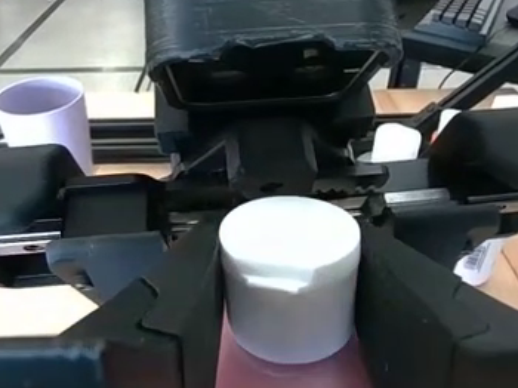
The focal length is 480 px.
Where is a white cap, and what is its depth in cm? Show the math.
Position in the image: (290, 237)
Edge pixels: (290, 197), (290, 362)
Size in the image = 362 − 197 = 165 px
Real size ≈ 3.2 cm
Distance from the camera = focal length × real size ÷ size in the image = 480 × 3.2 ÷ 165 = 9.3 cm
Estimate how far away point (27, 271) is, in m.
0.15
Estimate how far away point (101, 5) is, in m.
3.65
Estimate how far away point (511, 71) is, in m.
0.51
